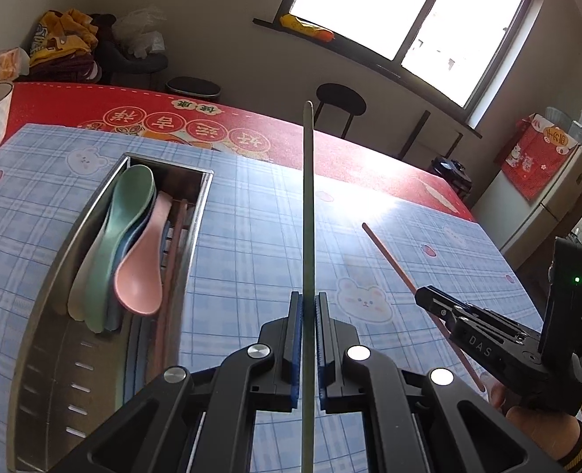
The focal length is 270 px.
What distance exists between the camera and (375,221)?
0.380 m

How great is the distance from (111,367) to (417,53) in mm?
1717

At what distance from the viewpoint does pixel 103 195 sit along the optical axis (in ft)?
0.600

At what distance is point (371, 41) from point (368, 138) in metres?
0.550

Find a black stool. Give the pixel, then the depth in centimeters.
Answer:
(340,101), 112.1 centimeters

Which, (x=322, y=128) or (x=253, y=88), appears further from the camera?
(x=322, y=128)

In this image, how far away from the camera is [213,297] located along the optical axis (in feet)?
0.669

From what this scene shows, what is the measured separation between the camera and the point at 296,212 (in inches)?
12.70

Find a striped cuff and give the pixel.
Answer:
(578,450)

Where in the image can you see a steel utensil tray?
(44, 311)

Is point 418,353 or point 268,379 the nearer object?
point 268,379

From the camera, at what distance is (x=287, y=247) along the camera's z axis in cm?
27.5

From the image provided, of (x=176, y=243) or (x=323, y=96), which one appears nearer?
(x=176, y=243)

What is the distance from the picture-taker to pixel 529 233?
125.6cm

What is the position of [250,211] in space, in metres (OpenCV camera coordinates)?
(-0.045, -0.027, 0.293)

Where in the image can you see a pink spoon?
[141,271]

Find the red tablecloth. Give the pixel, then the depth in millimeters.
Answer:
[155,112], 382 millimeters

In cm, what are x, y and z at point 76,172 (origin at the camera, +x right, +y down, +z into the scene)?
(-24.2, -6.8, 22.9)

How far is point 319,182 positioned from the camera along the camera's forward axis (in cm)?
39.8

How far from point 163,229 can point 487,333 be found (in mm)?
270

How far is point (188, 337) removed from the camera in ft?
0.565

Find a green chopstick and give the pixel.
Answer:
[308,201]

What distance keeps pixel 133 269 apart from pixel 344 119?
1272mm
